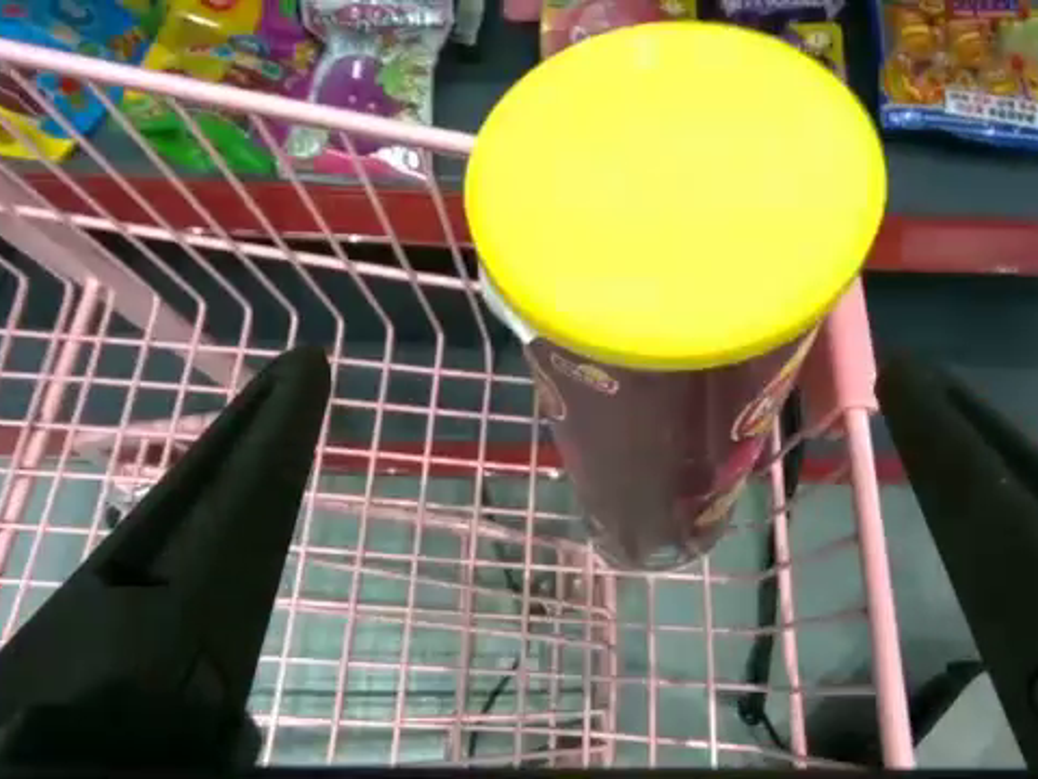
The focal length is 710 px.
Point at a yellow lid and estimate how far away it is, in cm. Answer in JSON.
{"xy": [677, 176], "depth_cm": 12.3}
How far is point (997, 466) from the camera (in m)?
0.096
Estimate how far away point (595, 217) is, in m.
0.122
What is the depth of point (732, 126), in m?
0.124
